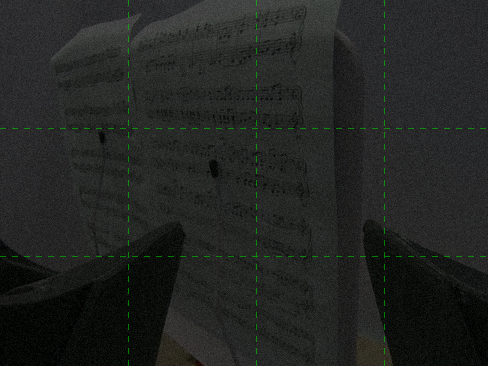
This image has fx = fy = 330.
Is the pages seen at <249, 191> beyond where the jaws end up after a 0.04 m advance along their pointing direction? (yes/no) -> yes
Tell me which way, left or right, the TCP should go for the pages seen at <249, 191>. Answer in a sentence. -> The side of the gripper that the pages seen at <249, 191> is on is the left.
